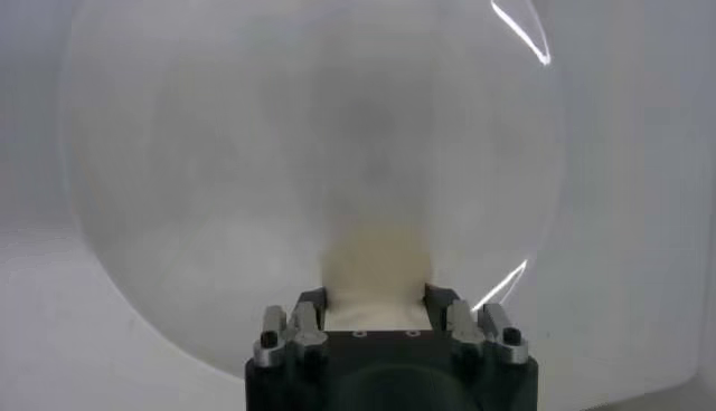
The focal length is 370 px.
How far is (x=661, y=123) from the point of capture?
32.3cm

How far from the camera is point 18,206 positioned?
0.202 metres

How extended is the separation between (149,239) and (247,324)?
0.081 metres

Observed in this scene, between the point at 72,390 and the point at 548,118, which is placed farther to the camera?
the point at 548,118

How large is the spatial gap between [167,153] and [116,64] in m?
0.052

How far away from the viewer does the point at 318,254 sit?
0.815 feet

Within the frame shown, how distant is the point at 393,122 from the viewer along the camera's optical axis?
251 mm

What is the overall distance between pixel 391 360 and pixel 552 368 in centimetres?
25.1

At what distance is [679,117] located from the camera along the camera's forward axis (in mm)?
328

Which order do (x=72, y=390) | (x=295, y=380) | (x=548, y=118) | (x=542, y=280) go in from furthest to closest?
1. (x=542, y=280)
2. (x=548, y=118)
3. (x=72, y=390)
4. (x=295, y=380)

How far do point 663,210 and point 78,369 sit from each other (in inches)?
18.77

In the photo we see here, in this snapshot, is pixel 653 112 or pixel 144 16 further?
pixel 653 112

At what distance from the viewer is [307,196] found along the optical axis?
0.795 feet

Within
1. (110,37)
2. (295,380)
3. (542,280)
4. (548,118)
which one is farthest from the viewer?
(542,280)

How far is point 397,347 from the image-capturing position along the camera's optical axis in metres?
0.156

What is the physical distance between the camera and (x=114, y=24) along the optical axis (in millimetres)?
189

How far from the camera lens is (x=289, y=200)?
23.9cm

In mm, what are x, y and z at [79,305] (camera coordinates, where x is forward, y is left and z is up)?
(216, 166, -55)

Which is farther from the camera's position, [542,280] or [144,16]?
[542,280]

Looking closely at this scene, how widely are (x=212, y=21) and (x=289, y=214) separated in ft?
0.400

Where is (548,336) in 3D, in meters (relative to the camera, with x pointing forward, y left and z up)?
(0.318, -0.163, -0.108)

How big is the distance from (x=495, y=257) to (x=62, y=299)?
0.948 ft

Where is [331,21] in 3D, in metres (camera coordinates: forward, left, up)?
(0.230, 0.018, 0.120)
